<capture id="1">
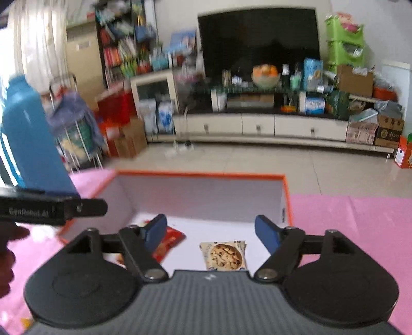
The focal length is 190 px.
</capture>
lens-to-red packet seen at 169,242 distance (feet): 1
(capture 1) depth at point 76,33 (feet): 4
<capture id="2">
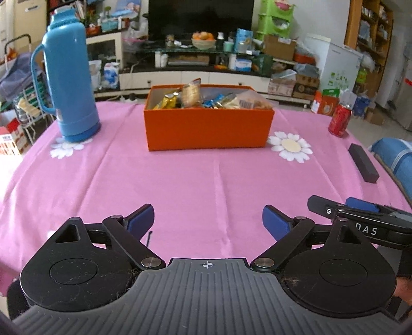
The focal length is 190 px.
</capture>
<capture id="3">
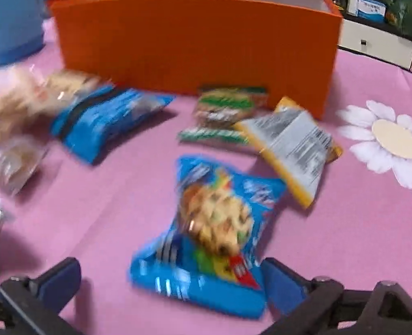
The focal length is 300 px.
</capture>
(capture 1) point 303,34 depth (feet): 4
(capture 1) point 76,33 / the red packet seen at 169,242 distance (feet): 8
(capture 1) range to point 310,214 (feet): 1
